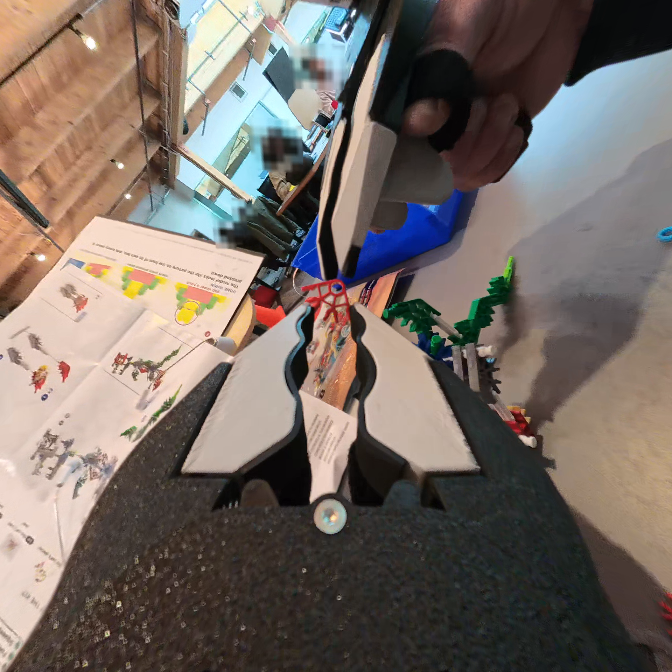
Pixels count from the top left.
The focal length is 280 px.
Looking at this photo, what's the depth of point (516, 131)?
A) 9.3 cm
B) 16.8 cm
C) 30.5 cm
B
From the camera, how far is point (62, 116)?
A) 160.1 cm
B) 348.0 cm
B
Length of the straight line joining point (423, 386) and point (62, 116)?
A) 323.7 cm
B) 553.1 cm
B
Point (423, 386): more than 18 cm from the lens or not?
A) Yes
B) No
B
